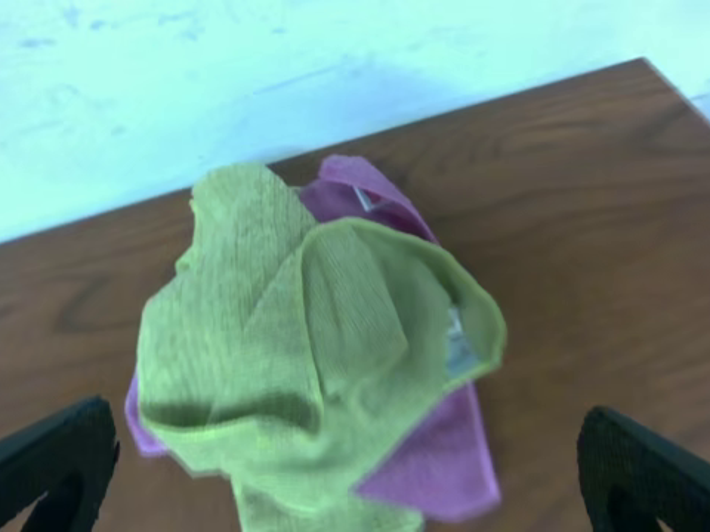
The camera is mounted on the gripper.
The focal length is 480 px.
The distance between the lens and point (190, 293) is 27 cm.
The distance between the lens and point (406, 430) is 26 cm.
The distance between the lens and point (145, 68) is 33 cm.
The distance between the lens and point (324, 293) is 26 cm.
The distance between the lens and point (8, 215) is 39 cm.
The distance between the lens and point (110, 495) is 30 cm.
